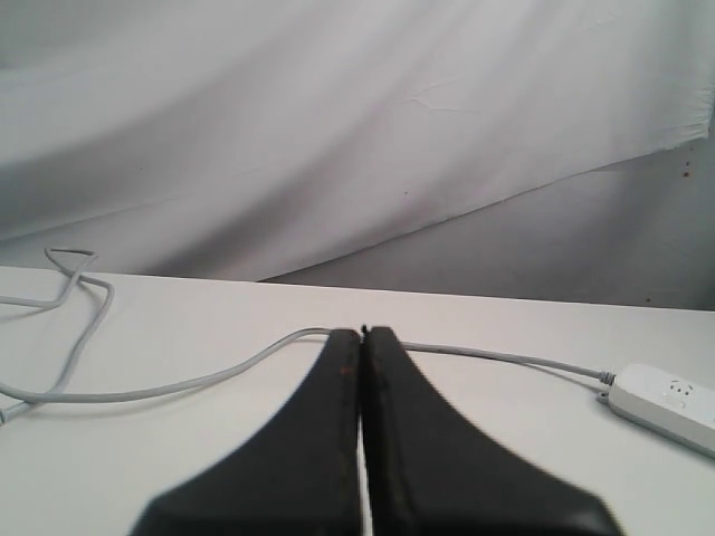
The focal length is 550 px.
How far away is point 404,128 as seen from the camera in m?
0.767

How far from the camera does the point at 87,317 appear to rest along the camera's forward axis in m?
0.547

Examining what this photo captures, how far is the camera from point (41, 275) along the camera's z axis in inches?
24.71

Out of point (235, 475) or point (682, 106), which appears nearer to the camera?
point (235, 475)

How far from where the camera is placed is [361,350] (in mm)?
104

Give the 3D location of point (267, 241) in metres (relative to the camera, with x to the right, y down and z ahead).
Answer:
(-0.128, -0.002, 0.796)

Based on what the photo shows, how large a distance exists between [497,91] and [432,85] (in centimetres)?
9.4

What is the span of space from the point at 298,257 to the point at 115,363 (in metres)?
0.368

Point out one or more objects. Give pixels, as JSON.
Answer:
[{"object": "cable", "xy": [200, 383]}]

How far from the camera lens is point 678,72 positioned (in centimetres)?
77.0

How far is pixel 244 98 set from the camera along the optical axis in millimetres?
703

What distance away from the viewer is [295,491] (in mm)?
58

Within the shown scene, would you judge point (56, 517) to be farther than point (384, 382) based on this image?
Yes

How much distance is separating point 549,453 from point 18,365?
43.7cm

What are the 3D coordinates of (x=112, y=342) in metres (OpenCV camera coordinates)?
(-0.226, 0.092, 0.513)

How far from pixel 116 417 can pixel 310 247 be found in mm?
434

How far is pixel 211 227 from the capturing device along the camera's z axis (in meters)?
0.754

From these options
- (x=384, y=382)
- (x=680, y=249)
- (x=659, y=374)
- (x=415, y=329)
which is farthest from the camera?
(x=680, y=249)
